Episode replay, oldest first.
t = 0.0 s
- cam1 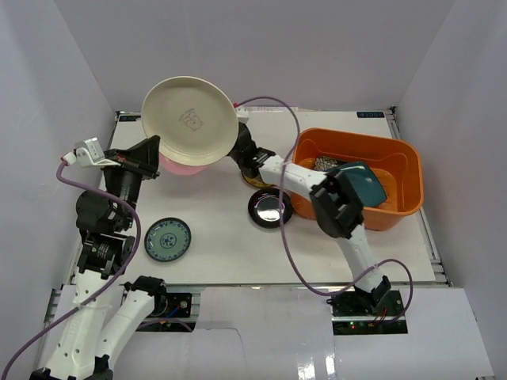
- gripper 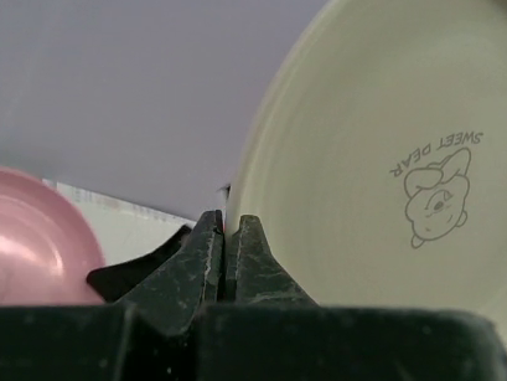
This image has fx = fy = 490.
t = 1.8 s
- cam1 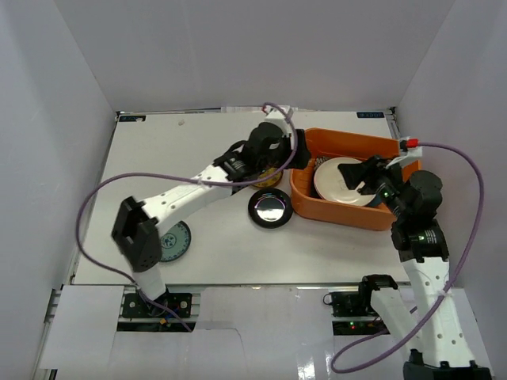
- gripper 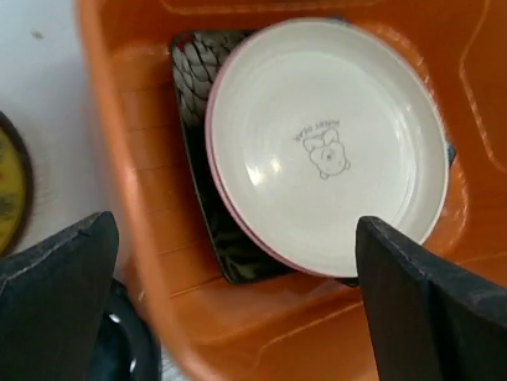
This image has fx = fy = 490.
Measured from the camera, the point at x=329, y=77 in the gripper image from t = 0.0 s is 144mm away.
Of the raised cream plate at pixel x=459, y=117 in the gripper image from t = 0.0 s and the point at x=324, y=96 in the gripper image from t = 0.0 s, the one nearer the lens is the point at x=324, y=96 in the gripper image from t = 0.0 s.
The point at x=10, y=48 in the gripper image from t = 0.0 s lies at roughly 607mm from the camera.
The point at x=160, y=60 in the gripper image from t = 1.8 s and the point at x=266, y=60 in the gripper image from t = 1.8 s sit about 85mm from each other.
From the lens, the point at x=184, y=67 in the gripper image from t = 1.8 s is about 349mm away.
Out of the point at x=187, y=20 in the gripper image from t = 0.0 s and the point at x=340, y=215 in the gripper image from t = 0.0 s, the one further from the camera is the point at x=187, y=20 in the gripper image from t = 0.0 s.
